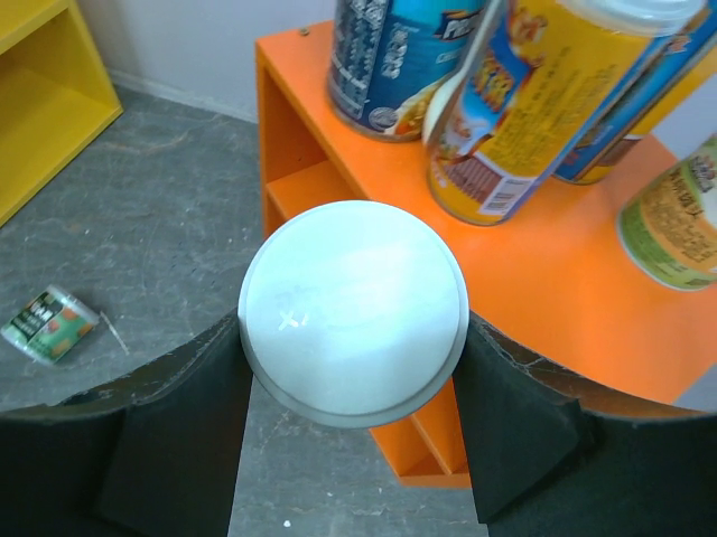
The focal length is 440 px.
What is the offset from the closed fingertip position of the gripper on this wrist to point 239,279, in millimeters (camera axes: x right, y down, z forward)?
(-161, -4, 448)

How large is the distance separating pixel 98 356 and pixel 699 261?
1.938ft

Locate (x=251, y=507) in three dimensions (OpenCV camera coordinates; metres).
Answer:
(-0.119, 0.264, 0.482)

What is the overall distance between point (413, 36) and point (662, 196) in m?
0.171

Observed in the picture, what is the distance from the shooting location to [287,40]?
1.038ft

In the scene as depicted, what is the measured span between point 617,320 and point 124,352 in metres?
0.523

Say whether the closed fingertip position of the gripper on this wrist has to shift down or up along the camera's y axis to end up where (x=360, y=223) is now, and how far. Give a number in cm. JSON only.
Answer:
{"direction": "up", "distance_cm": 3.0}

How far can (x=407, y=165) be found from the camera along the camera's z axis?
0.934 feet

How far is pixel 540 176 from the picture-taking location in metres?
0.228

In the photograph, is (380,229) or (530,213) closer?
(380,229)

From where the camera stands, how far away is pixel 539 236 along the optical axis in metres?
0.277

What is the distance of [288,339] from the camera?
0.118m

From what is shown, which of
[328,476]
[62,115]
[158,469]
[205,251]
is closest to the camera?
[158,469]

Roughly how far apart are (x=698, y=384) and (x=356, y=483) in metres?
0.498

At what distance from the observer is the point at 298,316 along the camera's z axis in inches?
4.68

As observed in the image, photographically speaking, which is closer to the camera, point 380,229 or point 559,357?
point 380,229

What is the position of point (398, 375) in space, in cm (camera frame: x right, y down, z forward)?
(1.1, 2.8, 11.5)

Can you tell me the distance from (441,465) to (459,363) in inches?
10.54

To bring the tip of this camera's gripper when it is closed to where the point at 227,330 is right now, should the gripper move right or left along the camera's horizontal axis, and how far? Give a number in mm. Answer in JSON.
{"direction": "left", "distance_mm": 33}

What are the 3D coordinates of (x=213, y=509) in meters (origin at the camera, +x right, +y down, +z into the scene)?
(-0.033, 0.055, 0.100)

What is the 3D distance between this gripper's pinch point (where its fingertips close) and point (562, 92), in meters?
0.129

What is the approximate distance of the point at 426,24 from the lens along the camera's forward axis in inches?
8.41

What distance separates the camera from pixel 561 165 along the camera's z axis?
0.290 meters

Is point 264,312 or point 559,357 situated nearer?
point 264,312

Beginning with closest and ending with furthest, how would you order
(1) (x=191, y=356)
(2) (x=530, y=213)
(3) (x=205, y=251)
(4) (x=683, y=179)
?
1. (1) (x=191, y=356)
2. (4) (x=683, y=179)
3. (2) (x=530, y=213)
4. (3) (x=205, y=251)

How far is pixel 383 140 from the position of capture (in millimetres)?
287

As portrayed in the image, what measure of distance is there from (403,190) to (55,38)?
0.591m
